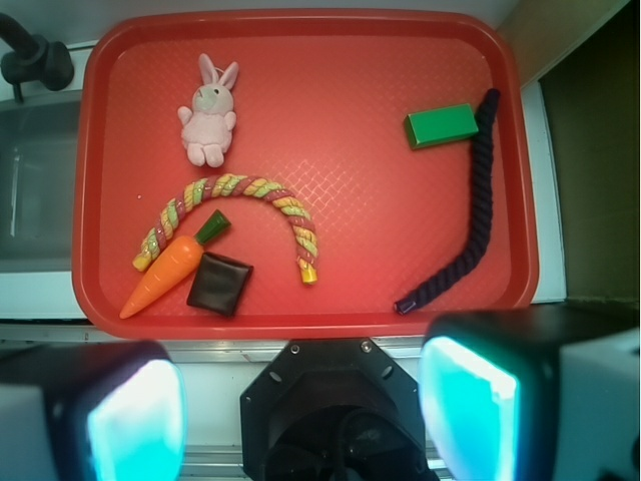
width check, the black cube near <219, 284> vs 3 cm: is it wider Yes.
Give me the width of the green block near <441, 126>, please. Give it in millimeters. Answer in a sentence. A grasp on the green block near <441, 126> requires a jaw opening of about 33 mm.
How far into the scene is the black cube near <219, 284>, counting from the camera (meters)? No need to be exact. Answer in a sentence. Looking through the camera, the black cube near <219, 284> is about 0.28 m away.
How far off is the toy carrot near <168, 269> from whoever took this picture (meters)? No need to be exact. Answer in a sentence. Looking through the camera, the toy carrot near <168, 269> is about 0.28 m away.
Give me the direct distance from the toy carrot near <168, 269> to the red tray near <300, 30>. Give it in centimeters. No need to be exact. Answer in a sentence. The toy carrot near <168, 269> and the red tray near <300, 30> sit about 26 cm from each other.
